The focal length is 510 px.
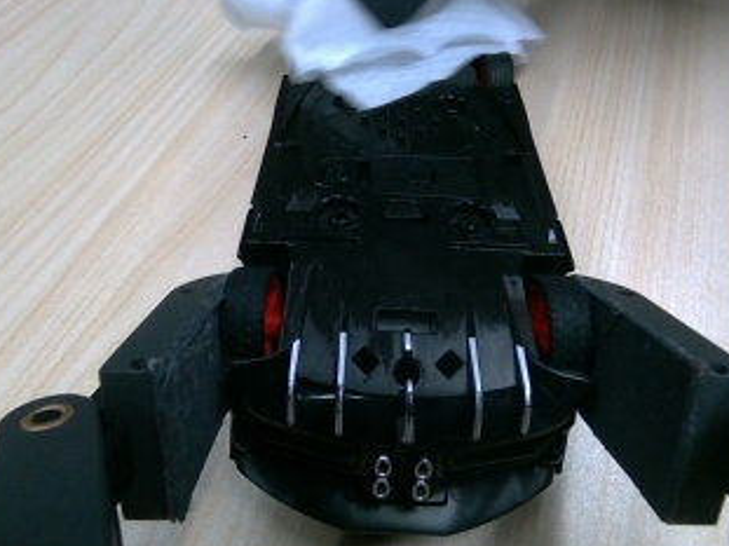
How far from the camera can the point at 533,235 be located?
0.093m

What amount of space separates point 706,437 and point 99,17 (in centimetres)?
27.4

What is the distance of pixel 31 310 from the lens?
0.470ft

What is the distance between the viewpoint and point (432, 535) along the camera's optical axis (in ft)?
0.260

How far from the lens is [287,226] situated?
9.5 cm

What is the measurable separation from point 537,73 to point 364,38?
79mm

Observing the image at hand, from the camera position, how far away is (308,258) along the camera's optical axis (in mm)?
89

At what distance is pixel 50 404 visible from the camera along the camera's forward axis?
2.44 inches

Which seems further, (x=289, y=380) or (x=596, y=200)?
(x=596, y=200)

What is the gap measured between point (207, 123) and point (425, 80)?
0.289 feet

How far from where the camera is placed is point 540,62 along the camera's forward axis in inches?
7.62

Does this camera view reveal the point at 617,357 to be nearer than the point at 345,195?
Yes

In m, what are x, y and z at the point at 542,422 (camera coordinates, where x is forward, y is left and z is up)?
(0.078, -0.027, -0.023)

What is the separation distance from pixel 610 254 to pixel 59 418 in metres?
0.136

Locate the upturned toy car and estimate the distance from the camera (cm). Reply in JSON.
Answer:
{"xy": [402, 284], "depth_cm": 8.5}

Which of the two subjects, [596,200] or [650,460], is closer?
[650,460]

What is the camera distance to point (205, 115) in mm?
187

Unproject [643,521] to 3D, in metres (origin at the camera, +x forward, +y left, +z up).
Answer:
(0.106, -0.058, -0.052)
